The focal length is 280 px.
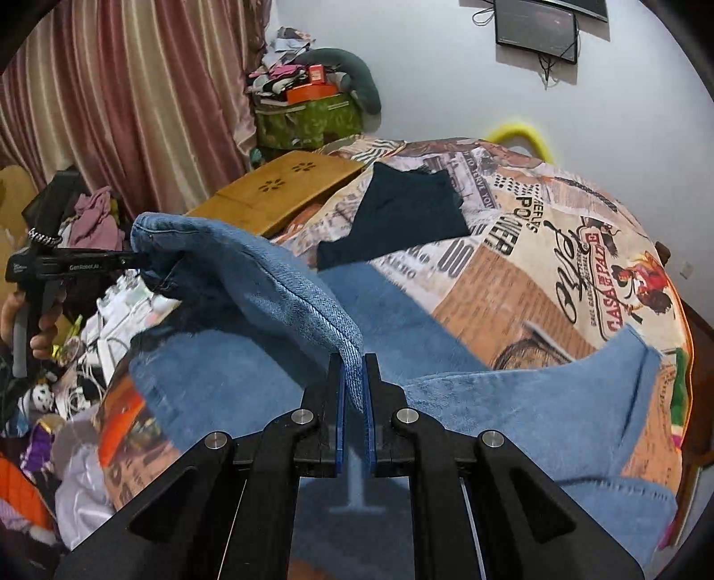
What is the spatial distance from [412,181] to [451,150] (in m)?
0.220

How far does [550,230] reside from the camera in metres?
0.385

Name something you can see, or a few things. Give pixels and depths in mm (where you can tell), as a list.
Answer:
- green bag (307, 119): 1314 mm
- jeans (267, 286)
- printed bedspread (580, 267): 361 mm

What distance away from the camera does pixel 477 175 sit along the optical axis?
58.5 centimetres

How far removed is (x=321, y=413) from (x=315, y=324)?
0.051 m

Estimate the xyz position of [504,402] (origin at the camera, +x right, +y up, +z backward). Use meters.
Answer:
(0.113, -0.077, -0.168)

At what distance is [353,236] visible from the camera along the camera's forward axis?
49.3 centimetres

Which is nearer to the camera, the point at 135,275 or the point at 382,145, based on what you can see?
the point at 135,275

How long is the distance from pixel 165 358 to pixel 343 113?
65.87 inches

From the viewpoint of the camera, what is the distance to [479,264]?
1.080ft

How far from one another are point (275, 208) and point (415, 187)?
34.7 cm

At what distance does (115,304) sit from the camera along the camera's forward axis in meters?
0.595

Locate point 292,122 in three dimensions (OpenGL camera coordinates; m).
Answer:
(-0.342, 1.031, -1.373)

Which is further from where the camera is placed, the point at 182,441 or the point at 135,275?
the point at 135,275

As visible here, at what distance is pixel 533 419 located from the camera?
15.5cm

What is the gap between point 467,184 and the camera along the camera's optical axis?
592 mm

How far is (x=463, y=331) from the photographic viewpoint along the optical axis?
27.5cm

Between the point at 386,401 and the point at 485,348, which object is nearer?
the point at 386,401
